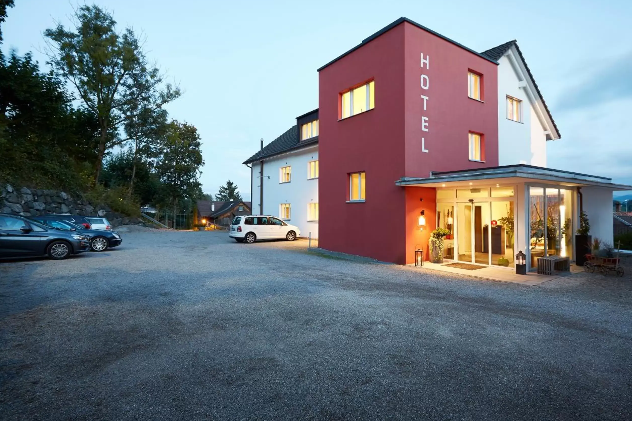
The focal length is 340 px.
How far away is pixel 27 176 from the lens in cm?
1888

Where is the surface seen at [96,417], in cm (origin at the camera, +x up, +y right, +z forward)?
(-167, -176, 290)

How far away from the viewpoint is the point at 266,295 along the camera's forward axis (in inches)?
277

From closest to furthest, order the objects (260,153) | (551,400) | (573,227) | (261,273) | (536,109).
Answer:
(551,400) → (261,273) → (573,227) → (536,109) → (260,153)

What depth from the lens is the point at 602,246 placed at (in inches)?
467

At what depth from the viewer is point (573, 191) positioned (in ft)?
39.1

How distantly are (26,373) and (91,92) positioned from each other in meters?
29.3

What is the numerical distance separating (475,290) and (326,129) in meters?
10.2

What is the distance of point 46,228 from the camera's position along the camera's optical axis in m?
12.0

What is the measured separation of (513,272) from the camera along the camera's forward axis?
9882 mm

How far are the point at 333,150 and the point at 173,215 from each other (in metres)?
30.8

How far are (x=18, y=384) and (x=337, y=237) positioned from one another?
38.8ft

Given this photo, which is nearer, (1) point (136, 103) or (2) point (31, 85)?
(2) point (31, 85)

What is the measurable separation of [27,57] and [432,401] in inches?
1025

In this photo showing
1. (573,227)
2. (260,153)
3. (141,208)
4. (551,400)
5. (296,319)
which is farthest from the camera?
(141,208)

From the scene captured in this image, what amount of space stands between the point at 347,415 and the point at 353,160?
11.7 metres

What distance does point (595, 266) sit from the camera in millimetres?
9864

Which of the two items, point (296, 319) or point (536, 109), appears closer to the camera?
point (296, 319)

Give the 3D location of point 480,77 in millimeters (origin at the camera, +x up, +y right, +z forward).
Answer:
(5781, 7180, 14228)

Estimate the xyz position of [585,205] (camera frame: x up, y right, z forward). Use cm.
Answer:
(17, 1021, 1222)

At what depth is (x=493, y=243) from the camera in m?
11.2

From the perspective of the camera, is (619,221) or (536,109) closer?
(536,109)

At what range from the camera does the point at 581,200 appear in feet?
39.8
